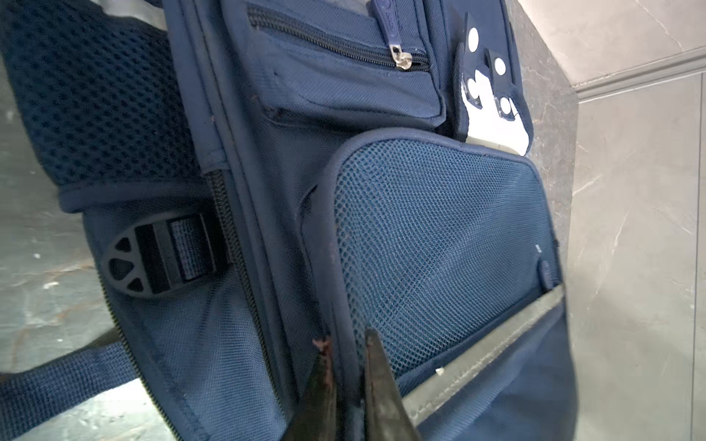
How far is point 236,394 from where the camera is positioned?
0.14 metres

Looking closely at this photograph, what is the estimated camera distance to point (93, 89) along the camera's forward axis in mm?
99

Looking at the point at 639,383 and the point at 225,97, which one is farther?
the point at 639,383

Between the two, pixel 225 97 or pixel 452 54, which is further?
pixel 452 54

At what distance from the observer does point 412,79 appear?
154mm

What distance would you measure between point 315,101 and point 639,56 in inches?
31.22

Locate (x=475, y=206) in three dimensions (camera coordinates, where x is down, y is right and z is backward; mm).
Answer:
(-3, 74, -147)

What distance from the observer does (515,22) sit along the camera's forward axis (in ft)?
1.34

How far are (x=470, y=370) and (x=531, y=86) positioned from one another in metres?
0.52

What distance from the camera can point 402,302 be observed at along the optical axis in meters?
0.11

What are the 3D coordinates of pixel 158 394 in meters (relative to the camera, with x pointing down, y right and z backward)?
(0.084, -0.095, -0.120)

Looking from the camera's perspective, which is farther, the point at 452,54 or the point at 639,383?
the point at 639,383

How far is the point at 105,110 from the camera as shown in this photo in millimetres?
101

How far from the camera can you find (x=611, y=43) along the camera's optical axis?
500 mm

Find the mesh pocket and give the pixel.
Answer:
[439, 248]

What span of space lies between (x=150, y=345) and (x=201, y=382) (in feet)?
0.10

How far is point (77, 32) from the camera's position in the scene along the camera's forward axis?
0.10 metres
